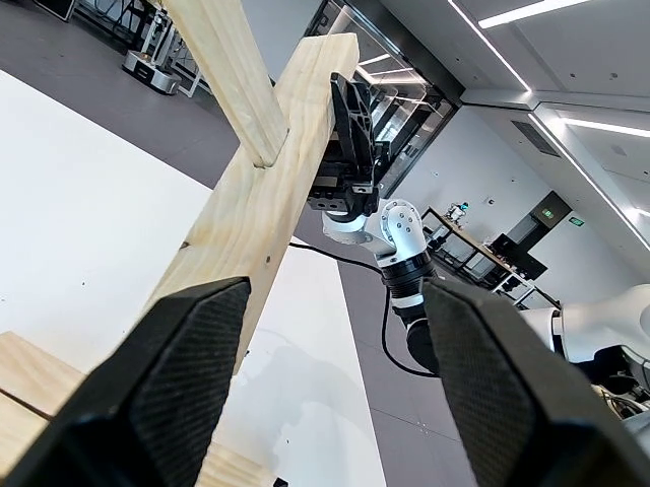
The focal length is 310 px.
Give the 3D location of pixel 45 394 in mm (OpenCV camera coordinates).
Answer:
(-184, 82, 195)

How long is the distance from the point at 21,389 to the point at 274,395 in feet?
0.660

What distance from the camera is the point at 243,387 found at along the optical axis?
0.312 m

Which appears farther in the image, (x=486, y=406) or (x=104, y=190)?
(x=104, y=190)

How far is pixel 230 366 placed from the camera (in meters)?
0.086

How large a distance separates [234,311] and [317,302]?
1.431ft

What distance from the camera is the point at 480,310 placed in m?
0.068

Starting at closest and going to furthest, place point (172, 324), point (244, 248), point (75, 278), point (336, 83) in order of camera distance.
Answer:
point (172, 324), point (244, 248), point (336, 83), point (75, 278)

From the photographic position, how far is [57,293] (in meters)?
0.271

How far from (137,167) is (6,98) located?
0.183m

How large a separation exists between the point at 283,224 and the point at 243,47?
3.49 inches

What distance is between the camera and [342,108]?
228 millimetres

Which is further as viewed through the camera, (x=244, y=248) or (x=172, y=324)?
(x=244, y=248)

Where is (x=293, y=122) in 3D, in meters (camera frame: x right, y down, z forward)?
(-0.026, -0.098, 0.209)

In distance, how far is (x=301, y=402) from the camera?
13.45 inches

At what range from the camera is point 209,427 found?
75 millimetres

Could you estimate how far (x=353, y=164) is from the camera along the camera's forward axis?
25.4cm

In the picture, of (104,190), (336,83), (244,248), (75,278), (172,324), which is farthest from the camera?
(104,190)

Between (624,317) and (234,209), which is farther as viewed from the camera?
(624,317)

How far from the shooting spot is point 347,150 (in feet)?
0.801

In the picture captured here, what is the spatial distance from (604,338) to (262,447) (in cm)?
29.3

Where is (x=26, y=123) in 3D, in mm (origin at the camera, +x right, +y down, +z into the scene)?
(-421, -197, 418)

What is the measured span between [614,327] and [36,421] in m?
0.396
